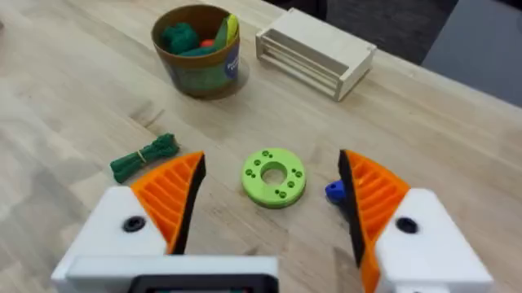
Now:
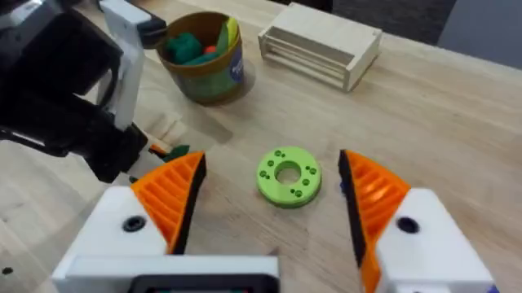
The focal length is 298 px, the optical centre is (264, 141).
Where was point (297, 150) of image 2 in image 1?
[285, 153]
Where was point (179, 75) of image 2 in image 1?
[173, 64]
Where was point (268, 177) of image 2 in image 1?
[254, 176]
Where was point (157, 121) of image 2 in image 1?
[144, 108]
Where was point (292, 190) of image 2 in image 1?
[276, 191]
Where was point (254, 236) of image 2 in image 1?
[234, 234]
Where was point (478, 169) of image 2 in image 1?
[454, 188]
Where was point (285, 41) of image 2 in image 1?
[282, 44]
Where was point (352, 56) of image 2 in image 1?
[347, 67]
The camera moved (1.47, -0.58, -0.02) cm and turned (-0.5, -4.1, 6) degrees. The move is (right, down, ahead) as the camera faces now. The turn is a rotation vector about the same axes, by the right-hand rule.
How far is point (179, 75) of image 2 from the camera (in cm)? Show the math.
Match in image 1: (173, 64)
Lens distortion: small
With the camera's turn undone = (173, 64) rotated by (0.5, 4.1, -6) degrees = (188, 71)
Disparity in x = 188 − 179 = 9 px, too small to triangulate
Depth ≈ 46.2 cm
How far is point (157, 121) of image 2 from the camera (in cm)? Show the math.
Match in image 1: (144, 108)
Lens distortion: small
With the camera's turn undone = (144, 108) rotated by (0.5, 4.1, -6) degrees = (165, 118)
Disparity in x = 165 − 157 = 8 px, too small to triangulate
Depth ≈ 52.4 cm
